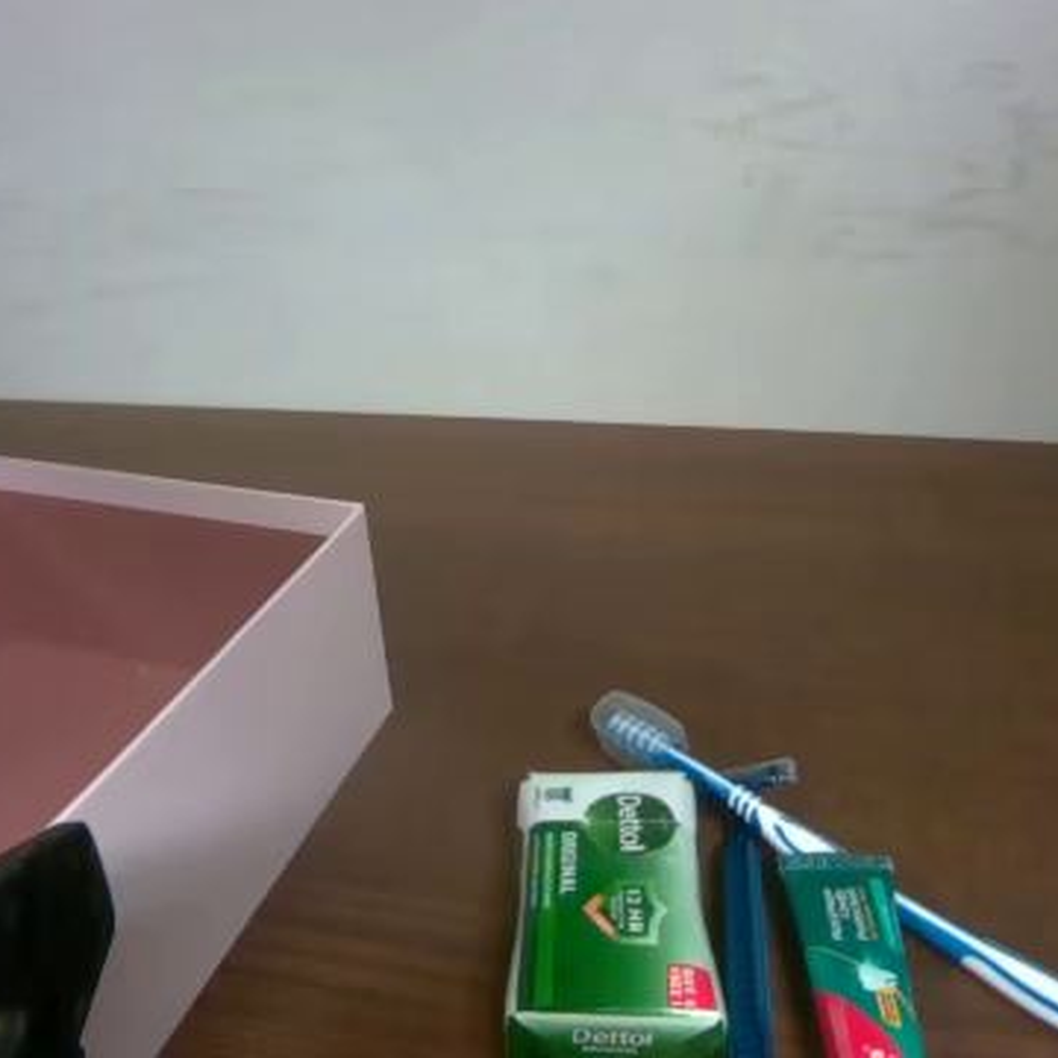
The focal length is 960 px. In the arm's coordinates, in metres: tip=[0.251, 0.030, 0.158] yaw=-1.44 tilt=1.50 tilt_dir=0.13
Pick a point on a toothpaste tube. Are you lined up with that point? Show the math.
Toothpaste tube: at (853, 956)
Spot straight below the gripper: below the picture
Error right in the picture ≈ 0.074 m
Error up in the picture ≈ 0.102 m
Picture right, in the arm's axes = (cos(yaw), sin(yaw)) = (cos(-1.44), sin(-1.44)) = (0.130, -0.991)
Picture up, in the arm's axes = (-sin(yaw), cos(yaw)) = (0.991, 0.130)
Move = error right × picture right + error up × picture up = 0.074 × (0.130, -0.991) + 0.102 × (0.991, 0.130) = (0.111, -0.060) m
Target = tip + move = (0.251, 0.030) + (0.111, -0.060) = (0.362, -0.030) m
Distance to move = √(0.111² + (-0.060)²) = 0.126 m
Lined up (within 0.02 m)? 0.126 ≥ 0.02, so no
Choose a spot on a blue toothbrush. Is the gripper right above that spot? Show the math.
Blue toothbrush: at (730, 794)
Spot straight below the gripper: below the picture
Error right in the picture ≈ 0.051 m
Error up in the picture ≈ 0.166 m
Picture right, in the arm's axes = (cos(yaw), sin(yaw)) = (cos(-1.44), sin(-1.44)) = (0.130, -0.991)
Picture up, in the arm's axes = (-sin(yaw), cos(yaw)) = (0.991, 0.130)
Move = error right × picture right + error up × picture up = 0.051 × (0.130, -0.991) + 0.166 × (0.991, 0.130) = (0.171, -0.029) m
Target = tip + move = (0.251, 0.030) + (0.171, -0.029) = (0.422, 0.001) m
Distance to move = √(0.171² + (-0.029)²) = 0.173 m
Lined up (within 0.02 m)? 0.173 ≥ 0.02, so no
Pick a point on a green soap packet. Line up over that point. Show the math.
Green soap packet: at (618, 912)
Spot straight below the gripper: below the picture
Error right in the picture ≈ 0.011 m
Error up in the picture ≈ 0.108 m
Picture right, in the arm's axes = (cos(yaw), sin(yaw)) = (cos(-1.44), sin(-1.44)) = (0.130, -0.991)
Picture up, in the arm's axes = (-sin(yaw), cos(yaw)) = (0.991, 0.130)
Move = error right × picture right + error up × picture up = 0.011 × (0.130, -0.991) + 0.108 × (0.991, 0.130) = (0.108, 0.003) m
Target = tip + move = (0.251, 0.030) + (0.108, 0.003) = (0.359, 0.033) m
Distance to move = √(0.108² + 0.003²) = 0.108 m
Lined up to begin with (within 0.02 m)? 0.108 ≥ 0.02, so no
